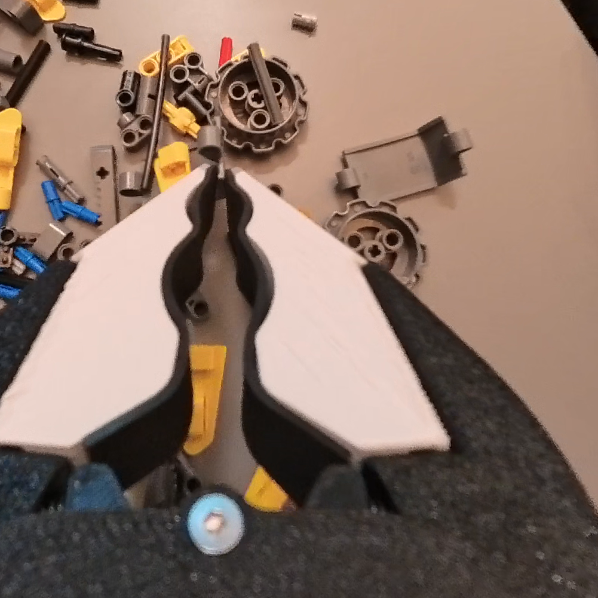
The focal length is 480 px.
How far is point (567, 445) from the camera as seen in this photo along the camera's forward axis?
20.3 cm

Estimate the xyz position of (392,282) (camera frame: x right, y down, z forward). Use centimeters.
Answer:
(1.7, -0.5, 9.6)

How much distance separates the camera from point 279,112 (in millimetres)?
172

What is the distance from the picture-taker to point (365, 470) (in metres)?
0.07

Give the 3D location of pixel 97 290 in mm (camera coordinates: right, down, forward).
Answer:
(-37, -2, 85)

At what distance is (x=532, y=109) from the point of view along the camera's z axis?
199 mm

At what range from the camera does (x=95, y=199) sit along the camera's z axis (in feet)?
0.58

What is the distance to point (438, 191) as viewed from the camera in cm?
19.5

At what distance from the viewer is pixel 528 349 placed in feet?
0.66

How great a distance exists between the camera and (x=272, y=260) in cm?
9.8

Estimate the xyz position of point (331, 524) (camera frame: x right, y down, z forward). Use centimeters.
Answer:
(0.3, 2.3, 5.8)

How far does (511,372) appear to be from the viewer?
200 millimetres
